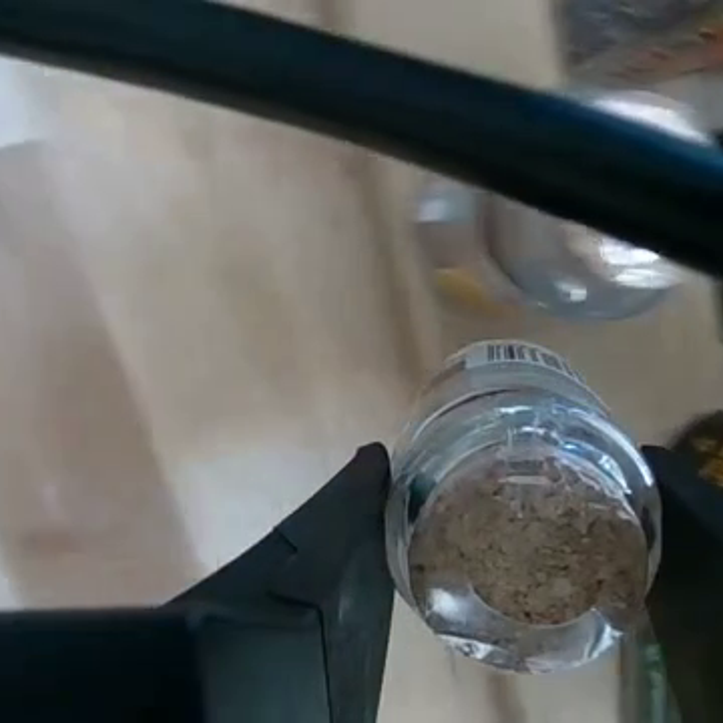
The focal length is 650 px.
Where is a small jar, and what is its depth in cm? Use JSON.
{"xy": [525, 503], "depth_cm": 8.2}
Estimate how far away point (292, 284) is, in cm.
18.5
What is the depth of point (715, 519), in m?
0.077
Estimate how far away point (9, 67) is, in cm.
15.5
